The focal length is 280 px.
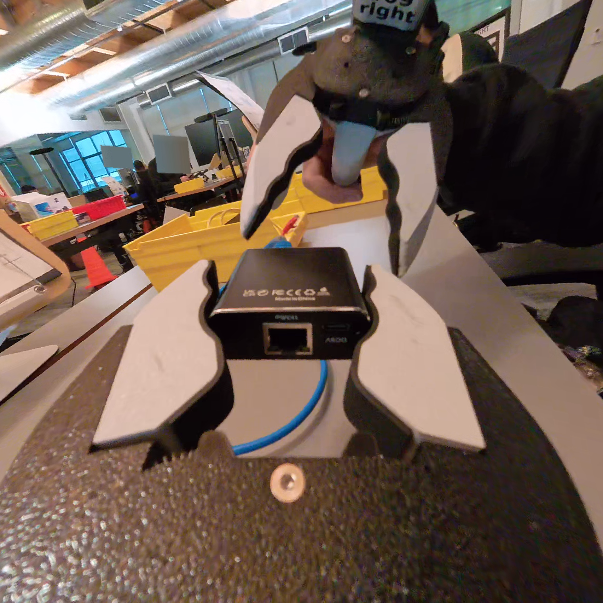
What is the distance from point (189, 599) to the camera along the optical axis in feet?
0.128

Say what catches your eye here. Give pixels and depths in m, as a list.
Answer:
- small black switch (289,278): 0.107 m
- yellow bin (186,245): 0.464 m

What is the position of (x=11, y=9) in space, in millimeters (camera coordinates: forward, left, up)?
(3418, 3861, 3899)

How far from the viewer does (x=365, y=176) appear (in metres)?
0.730

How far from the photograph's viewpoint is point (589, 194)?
0.872ft

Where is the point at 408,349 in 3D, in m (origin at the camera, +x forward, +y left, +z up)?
(0.082, -0.030, -0.013)

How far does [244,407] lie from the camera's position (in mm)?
251

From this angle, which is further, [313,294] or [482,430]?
[313,294]

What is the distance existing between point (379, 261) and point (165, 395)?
0.404m

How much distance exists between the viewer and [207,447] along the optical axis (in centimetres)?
5.8

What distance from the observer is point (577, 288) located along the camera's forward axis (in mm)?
386

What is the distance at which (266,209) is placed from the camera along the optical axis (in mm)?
167

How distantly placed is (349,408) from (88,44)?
6.565 m

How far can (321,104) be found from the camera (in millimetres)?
180

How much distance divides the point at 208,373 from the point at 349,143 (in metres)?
0.194

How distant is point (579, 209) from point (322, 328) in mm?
327

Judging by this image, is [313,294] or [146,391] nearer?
[146,391]

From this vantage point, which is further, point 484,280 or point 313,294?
point 484,280
